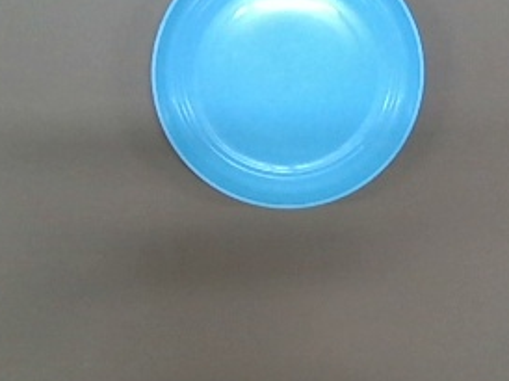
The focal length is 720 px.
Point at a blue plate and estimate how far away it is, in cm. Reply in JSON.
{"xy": [288, 51], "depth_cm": 53.9}
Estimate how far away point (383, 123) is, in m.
0.548
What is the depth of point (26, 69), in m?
0.530
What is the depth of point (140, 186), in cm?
55.4
